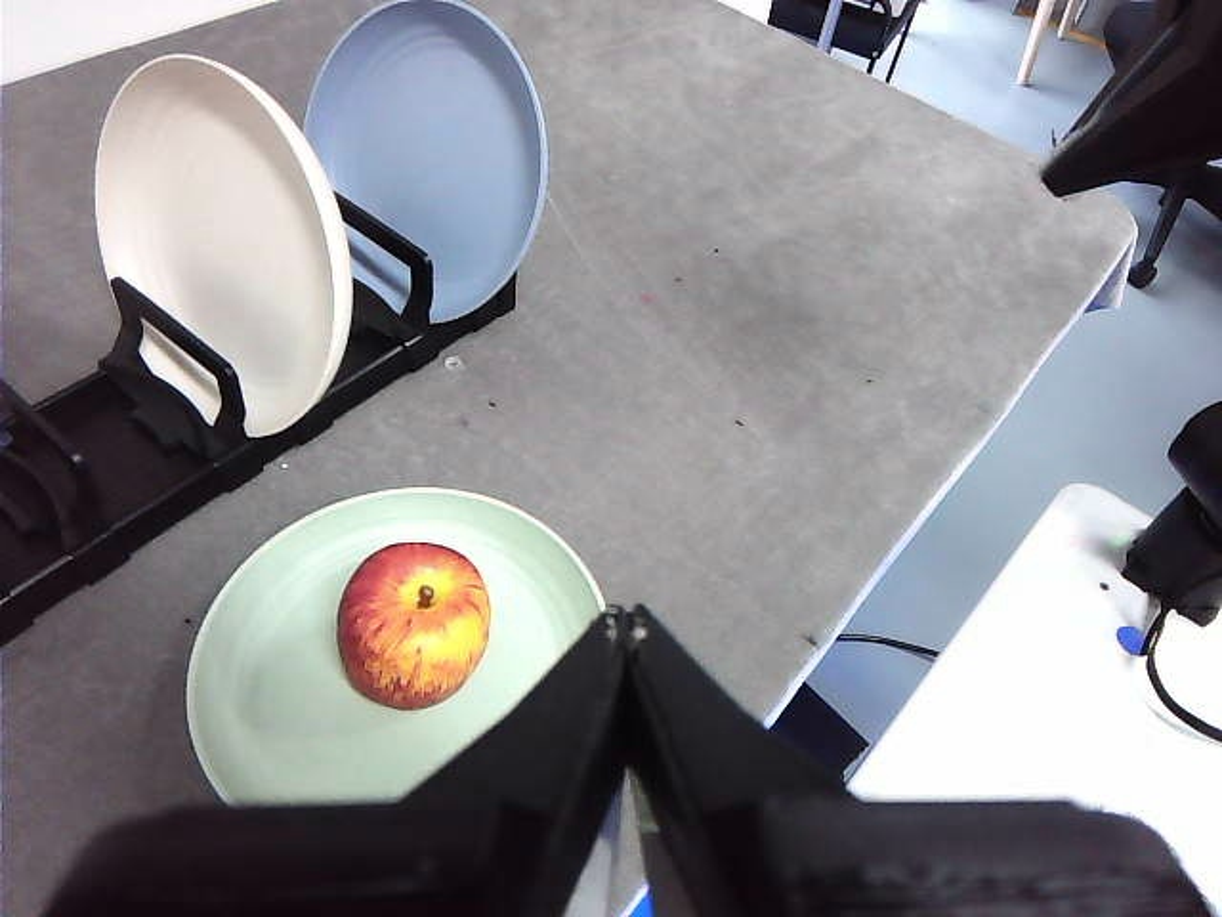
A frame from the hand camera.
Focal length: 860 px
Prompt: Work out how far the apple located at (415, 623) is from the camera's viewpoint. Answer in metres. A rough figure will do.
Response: 0.39 m.

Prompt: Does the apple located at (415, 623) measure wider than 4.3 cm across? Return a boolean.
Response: True

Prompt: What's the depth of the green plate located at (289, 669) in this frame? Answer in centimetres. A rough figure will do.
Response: 43 cm.

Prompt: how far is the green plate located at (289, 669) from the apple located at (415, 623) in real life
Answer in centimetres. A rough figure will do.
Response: 9 cm.

